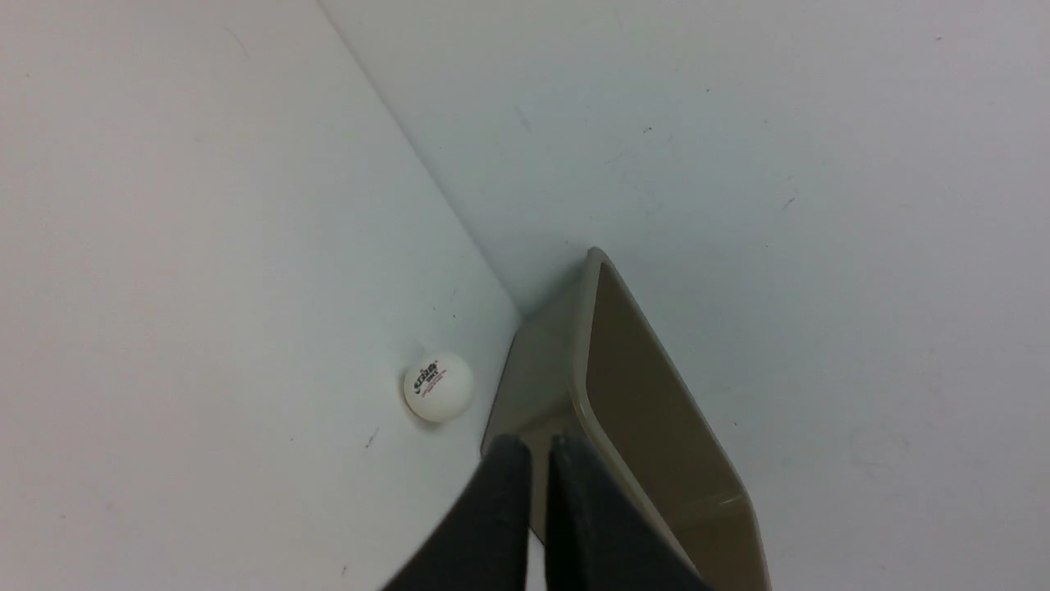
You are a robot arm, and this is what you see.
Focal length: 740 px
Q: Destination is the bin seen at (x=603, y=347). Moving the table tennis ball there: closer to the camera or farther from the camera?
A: farther
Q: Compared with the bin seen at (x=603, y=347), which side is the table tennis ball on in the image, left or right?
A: left
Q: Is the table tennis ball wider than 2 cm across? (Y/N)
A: Y
